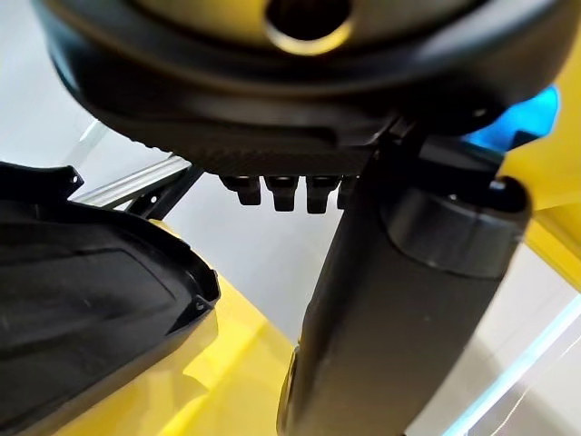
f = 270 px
<question>Find the depth of the point at column 399, row 54. Measure in cm.</question>
<answer>4.8 centimeters</answer>
<question>Is the point at column 78, row 337 nearer the camera than the point at column 342, row 234 is?</question>
<answer>no</answer>
<question>Range to the point at column 320, row 157 in cm?</question>
<answer>7.2 centimeters</answer>
<question>Range to the point at column 378, row 369 in cm?</question>
<answer>8.1 centimeters</answer>
<question>Length of the straight line joining the point at column 378, row 369 and the point at column 398, row 243 in cm?</question>
<answer>4.1 centimeters</answer>
<question>How far does the point at column 399, row 54 sit from the point at column 78, row 337 in cm?</question>
<answer>22.5 centimeters</answer>
<question>What's the range from the camera to the point at column 440, row 238 in cm?</question>
<answer>6.2 centimeters</answer>
